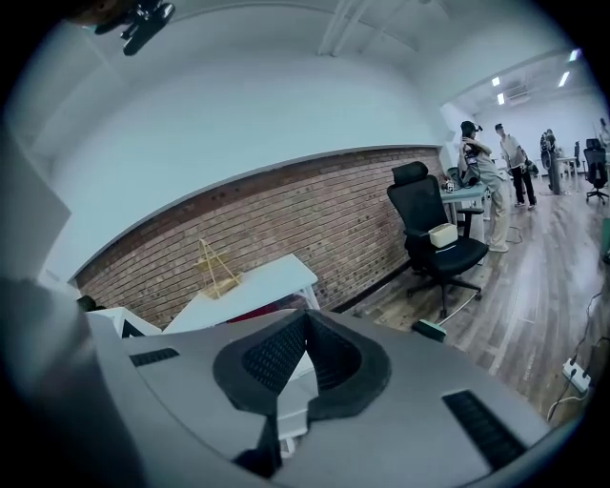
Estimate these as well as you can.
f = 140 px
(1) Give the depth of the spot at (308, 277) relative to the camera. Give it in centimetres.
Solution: Its depth is about 60.3 cm.
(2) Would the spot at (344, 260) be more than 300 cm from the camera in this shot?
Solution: No
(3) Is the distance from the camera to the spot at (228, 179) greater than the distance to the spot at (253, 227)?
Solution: No
